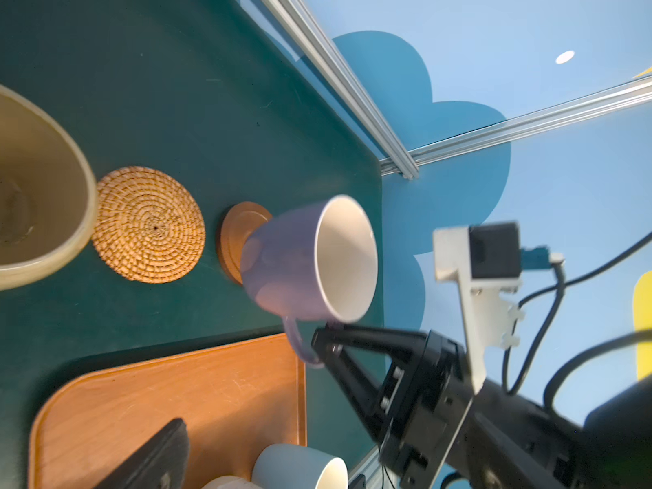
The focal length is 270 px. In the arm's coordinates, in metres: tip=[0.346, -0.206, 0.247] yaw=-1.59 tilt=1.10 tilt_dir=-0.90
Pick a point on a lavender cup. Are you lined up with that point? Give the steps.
Lavender cup: pixel (287, 261)
Going straight down, the gripper lands at: (80, 361)
Offset right in the picture: about 0.056 m
Offset up in the picture: about 0.066 m
Picture right, in the arm's axes = (cos(yaw), sin(yaw)) = (cos(-1.59), sin(-1.59)) = (-0.019, -1.000)
Picture up, in the arm's axes = (-sin(yaw), cos(yaw)) = (1.000, -0.019)
Move = offset right * picture right + offset up * picture up = 0.056 * (-0.019, -1.000) + 0.066 * (1.000, -0.019) = (0.065, -0.057) m
Target = tip + move = (0.346, -0.206) + (0.065, -0.057) = (0.411, -0.263) m
Length of the move = sqrt(0.065^2 + (-0.057)^2) = 0.086 m
Lined up (within 0.02 m)? 0.086 >= 0.02, so no
